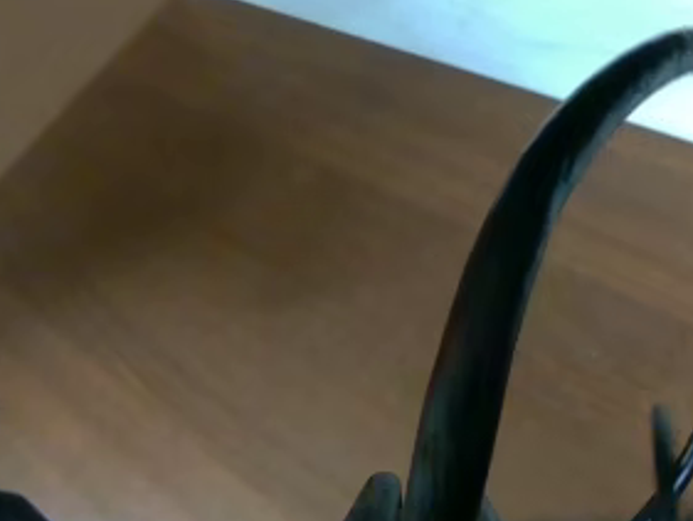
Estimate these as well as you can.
Question: Distance, the spot at (395, 211) to the spot at (60, 186), in meters? No need to be exact. Format: JSON
Answer: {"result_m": 0.42}

Question: How far from the camera would you say the spot at (171, 480) is, in meters? No need to be exact. Format: JSON
Answer: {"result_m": 0.68}

Question: Depth reading at the spot at (669, 164), in meters? No need to be exact. Format: JSON
Answer: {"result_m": 0.64}

Question: Ranking the spot at (60, 186) and the spot at (422, 225) by distance from the camera, which comes out farther? Format: JSON
Answer: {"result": "spot at (60, 186)"}

Question: What's the distance from my viewpoint to the spot at (494, 53), in meters? No need to be exact. Format: JSON
Answer: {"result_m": 0.72}

